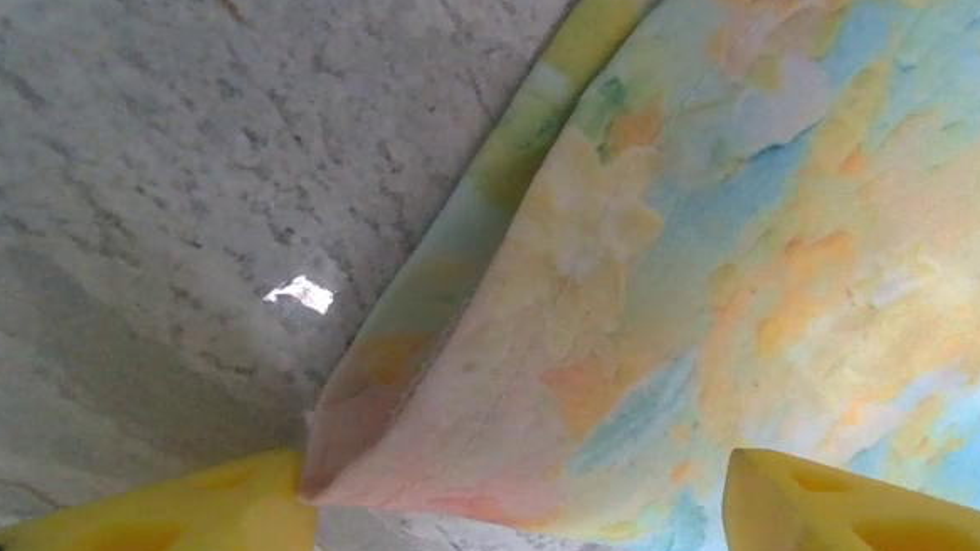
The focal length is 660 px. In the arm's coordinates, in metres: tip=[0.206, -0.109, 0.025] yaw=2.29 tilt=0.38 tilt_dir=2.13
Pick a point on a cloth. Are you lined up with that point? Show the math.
Cloth: pixel (769, 244)
Going straight down, the gripper lands at: (512, 470)
Gap right in the image ~ 0.049 m
Gap up in the image ~ 0.022 m
Image right, in the arm's axes = (cos(yaw), sin(yaw)) = (cos(2.29), sin(2.29)) = (-0.659, 0.752)
Image up, in the arm's axes = (-sin(yaw), cos(yaw)) = (-0.752, -0.659)
Move = gap right * image right + gap up * image up = 0.049 * (-0.659, 0.752) + 0.022 * (-0.752, -0.659) = (-0.049, 0.022) m
Goal = tip + move = (0.206, -0.109) + (-0.049, 0.022) = (0.157, -0.087) m
Length of the move = sqrt((-0.049)**2 + 0.022**2) = 0.054 m
Lined up (within 0.02 m)? 0.054 >= 0.02, so no
